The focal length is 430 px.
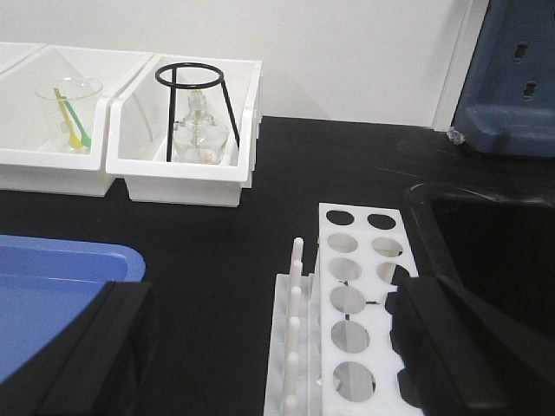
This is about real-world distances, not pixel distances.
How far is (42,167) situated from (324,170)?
34.6 cm

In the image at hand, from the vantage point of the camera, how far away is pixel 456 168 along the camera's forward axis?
622 millimetres

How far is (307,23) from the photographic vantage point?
0.653 metres

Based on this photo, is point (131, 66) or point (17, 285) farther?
point (131, 66)

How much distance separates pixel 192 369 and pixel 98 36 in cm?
55.6

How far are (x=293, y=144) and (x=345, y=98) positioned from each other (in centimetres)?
13.4

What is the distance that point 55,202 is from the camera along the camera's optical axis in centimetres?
50.7

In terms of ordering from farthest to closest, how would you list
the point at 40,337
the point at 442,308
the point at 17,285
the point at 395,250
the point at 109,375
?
1. the point at 17,285
2. the point at 40,337
3. the point at 395,250
4. the point at 442,308
5. the point at 109,375

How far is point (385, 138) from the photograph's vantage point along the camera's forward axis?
691mm

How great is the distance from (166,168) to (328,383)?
0.300 metres

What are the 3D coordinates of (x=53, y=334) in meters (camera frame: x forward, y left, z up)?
(0.359, 0.184, -0.116)

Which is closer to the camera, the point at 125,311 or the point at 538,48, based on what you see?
the point at 125,311

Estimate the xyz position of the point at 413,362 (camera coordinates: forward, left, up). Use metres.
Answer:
(0.097, -0.031, -0.038)

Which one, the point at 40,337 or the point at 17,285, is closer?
the point at 40,337

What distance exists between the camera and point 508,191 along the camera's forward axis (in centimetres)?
57.8

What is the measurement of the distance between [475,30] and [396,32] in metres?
0.111

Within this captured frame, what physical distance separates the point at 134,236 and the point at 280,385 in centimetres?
23.1

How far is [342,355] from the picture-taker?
249 mm

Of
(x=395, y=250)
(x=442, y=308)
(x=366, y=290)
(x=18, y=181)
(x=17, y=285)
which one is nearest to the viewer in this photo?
(x=442, y=308)

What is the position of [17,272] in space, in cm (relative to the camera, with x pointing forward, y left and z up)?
(40.6, 24.1, -7.3)

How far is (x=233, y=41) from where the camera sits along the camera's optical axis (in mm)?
673

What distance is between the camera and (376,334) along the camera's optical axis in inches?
10.36

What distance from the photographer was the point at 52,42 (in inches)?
27.15
